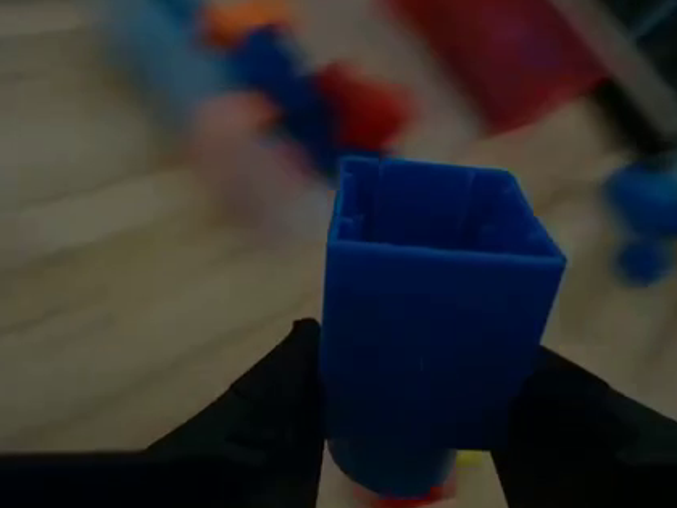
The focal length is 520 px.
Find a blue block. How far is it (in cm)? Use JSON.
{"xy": [444, 271], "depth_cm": 7.0}
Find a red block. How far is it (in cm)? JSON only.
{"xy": [369, 104], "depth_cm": 27.4}
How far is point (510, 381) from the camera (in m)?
0.080
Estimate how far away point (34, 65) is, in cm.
24.9
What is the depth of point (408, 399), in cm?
8.2
